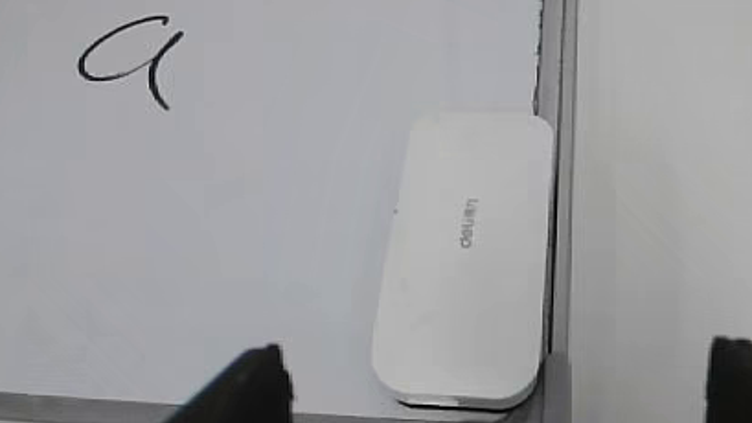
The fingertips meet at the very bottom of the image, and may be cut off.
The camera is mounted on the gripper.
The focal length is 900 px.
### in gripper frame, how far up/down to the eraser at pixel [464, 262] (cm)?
8.8 centimeters down

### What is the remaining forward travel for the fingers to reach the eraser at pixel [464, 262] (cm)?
Roughly 21.2 centimeters

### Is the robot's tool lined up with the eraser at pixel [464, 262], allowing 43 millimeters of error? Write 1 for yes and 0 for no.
0

